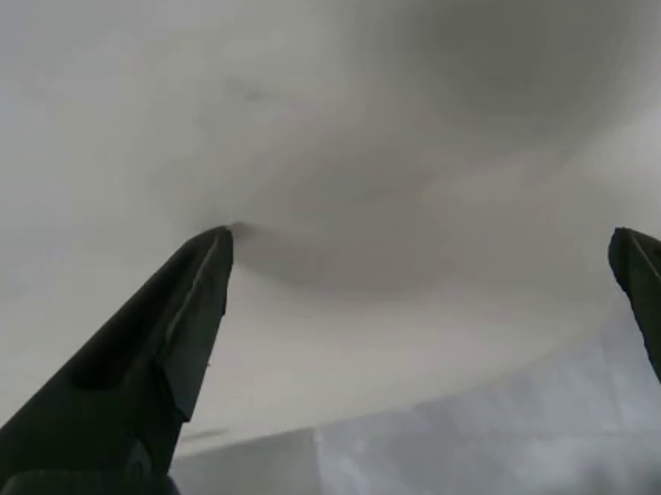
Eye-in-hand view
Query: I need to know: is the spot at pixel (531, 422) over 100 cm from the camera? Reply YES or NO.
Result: NO
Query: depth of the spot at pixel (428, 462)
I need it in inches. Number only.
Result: 31.4
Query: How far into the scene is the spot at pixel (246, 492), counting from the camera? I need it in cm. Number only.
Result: 81.3
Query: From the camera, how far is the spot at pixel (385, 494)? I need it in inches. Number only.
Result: 33.7
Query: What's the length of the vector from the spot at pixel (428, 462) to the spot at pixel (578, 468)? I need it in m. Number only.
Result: 0.249
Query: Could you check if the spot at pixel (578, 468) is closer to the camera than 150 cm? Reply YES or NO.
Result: YES
